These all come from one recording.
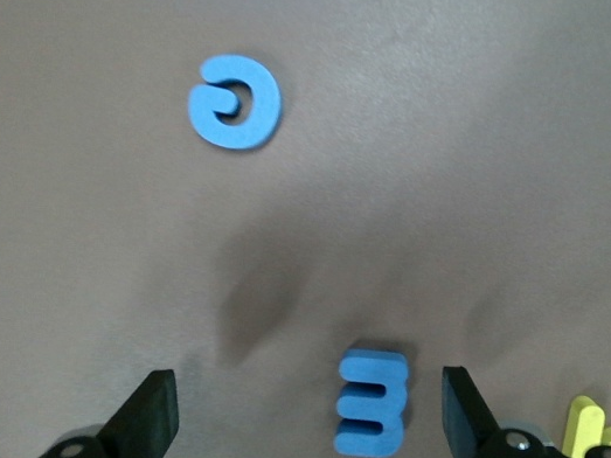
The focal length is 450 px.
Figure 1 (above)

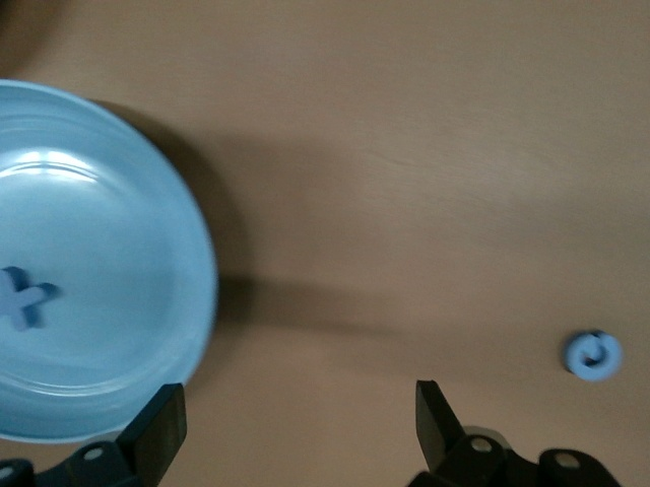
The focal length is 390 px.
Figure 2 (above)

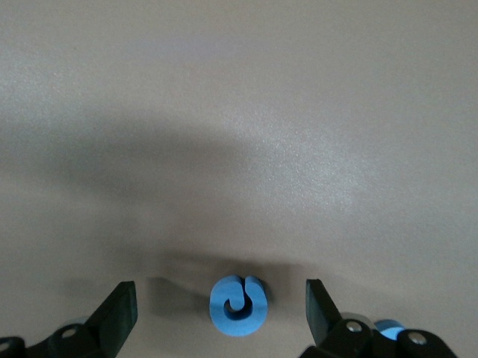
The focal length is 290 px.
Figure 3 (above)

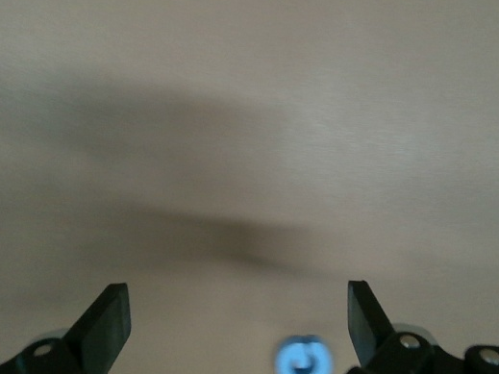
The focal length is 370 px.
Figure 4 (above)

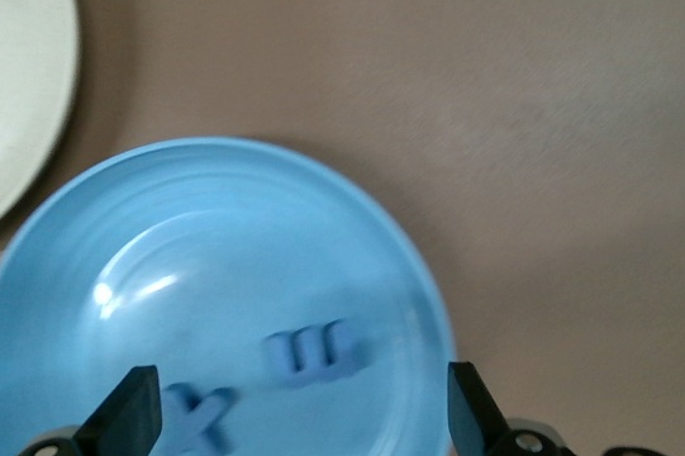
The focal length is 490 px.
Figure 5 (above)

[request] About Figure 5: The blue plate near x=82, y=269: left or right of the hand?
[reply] Looks like left.
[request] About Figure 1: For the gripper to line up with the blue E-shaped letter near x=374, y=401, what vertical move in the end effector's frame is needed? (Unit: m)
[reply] Approximately 0.006 metres down.
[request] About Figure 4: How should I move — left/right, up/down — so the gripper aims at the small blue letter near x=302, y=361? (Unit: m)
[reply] Slide 0.035 metres to the right and 0.072 metres down.
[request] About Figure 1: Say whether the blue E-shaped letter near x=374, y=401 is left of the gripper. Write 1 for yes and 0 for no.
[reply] 0
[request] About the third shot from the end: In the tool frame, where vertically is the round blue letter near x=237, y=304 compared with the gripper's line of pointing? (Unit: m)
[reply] Just 0.006 metres down.
